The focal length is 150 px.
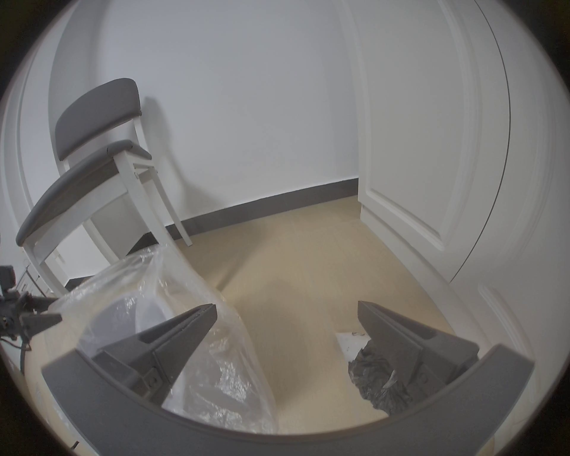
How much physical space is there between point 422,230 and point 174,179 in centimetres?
87.0

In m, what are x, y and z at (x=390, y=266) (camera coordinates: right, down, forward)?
(0.296, 0.107, 0.375)

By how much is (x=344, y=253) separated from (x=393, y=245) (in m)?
0.151

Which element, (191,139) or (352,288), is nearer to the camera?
(352,288)

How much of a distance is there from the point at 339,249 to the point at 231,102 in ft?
2.153

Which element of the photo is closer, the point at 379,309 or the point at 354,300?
the point at 379,309

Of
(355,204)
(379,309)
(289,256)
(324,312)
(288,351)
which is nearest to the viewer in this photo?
(379,309)

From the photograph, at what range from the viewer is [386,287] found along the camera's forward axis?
12.96 inches

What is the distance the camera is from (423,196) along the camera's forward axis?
0.241 m

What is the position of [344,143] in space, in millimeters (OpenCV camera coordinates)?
(263, -376, 604)

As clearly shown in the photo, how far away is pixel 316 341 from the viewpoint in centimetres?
26.9

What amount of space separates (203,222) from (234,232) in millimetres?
178

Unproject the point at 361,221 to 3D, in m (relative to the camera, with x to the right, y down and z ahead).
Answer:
(0.297, -0.027, 0.566)

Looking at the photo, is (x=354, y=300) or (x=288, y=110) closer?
(x=354, y=300)

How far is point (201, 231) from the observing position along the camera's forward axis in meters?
0.716

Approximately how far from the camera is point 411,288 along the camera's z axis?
30.5cm

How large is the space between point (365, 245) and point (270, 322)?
363mm

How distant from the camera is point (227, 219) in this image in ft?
2.326

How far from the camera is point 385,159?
0.324m

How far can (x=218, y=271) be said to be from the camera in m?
0.487

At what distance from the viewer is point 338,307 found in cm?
32.0

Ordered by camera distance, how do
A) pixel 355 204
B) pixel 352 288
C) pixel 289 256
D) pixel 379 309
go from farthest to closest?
pixel 355 204, pixel 289 256, pixel 352 288, pixel 379 309

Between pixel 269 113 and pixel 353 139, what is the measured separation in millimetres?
381
